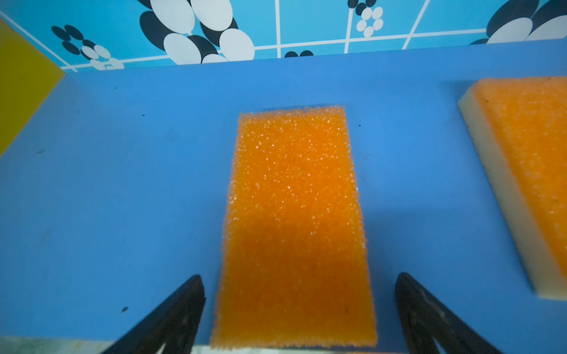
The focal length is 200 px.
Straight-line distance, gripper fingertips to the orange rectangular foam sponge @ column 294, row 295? 0.9 centimeters
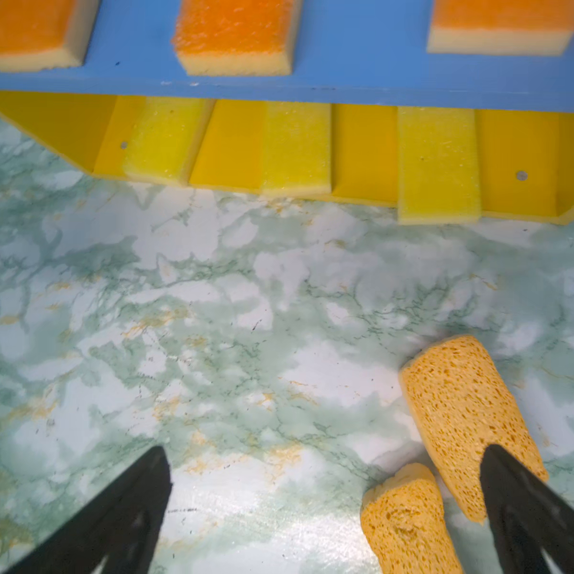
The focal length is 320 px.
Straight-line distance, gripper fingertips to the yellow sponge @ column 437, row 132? 29.7 centimeters
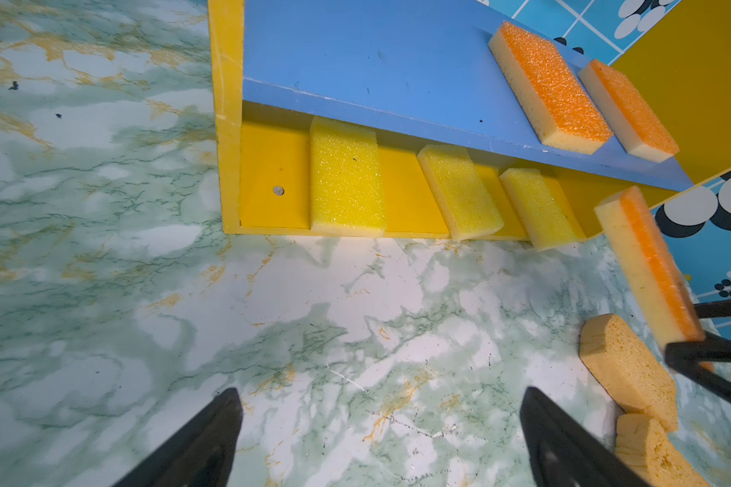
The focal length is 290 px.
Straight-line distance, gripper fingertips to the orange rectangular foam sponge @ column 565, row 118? 23.0 centimeters
